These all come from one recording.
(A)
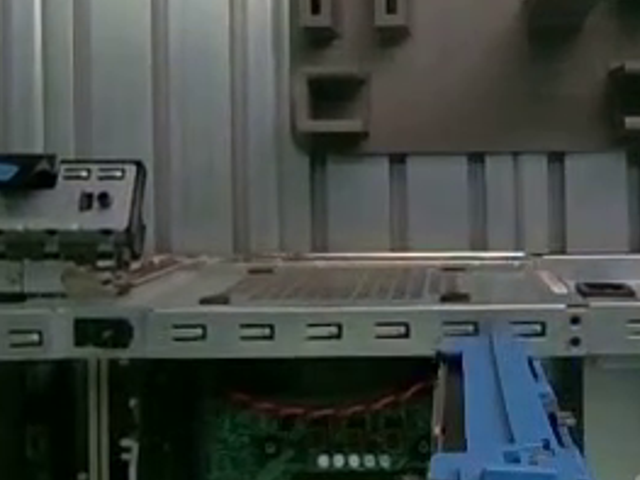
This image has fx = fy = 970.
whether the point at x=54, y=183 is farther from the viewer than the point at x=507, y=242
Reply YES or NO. NO
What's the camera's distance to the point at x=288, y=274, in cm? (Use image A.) about 40.6 centimeters
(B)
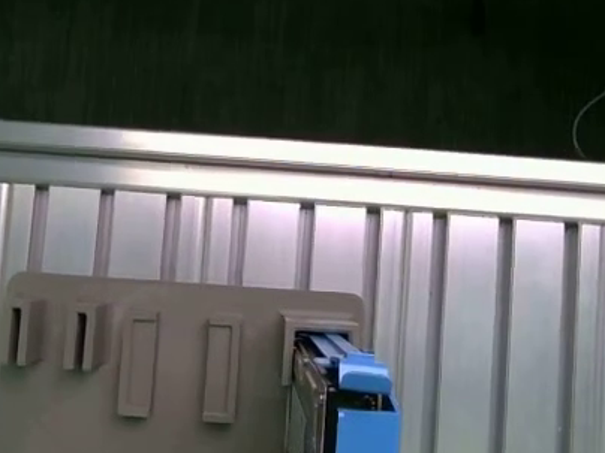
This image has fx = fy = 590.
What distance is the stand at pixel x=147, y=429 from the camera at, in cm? about 33.1 centimeters
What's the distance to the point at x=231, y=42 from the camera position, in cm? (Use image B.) about 120.7 centimeters
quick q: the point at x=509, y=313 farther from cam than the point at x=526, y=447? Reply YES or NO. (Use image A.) YES
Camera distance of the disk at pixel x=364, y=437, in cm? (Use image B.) about 19.1 centimeters
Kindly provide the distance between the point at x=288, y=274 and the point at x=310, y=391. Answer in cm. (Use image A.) about 8.2 centimeters
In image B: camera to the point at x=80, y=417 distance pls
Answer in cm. about 33.0 centimeters
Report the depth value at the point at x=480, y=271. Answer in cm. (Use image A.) about 39.3 centimeters
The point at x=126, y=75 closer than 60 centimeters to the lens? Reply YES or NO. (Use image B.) NO
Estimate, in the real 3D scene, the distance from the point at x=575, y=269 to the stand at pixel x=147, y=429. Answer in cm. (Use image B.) about 27.0 centimeters
